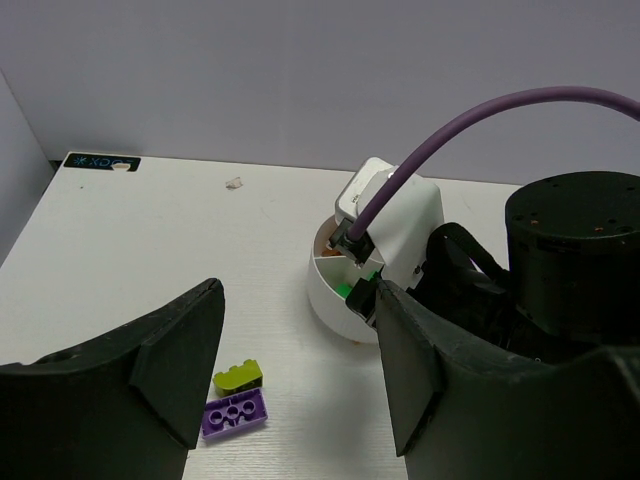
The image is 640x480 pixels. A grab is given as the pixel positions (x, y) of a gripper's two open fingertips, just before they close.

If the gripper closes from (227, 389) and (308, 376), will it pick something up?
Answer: No

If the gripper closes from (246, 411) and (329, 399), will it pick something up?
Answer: No

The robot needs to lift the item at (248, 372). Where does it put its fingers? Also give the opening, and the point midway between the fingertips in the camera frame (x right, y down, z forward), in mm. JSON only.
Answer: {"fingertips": [[202, 408], [271, 394]], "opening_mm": 71, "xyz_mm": [-77, 162, 402]}

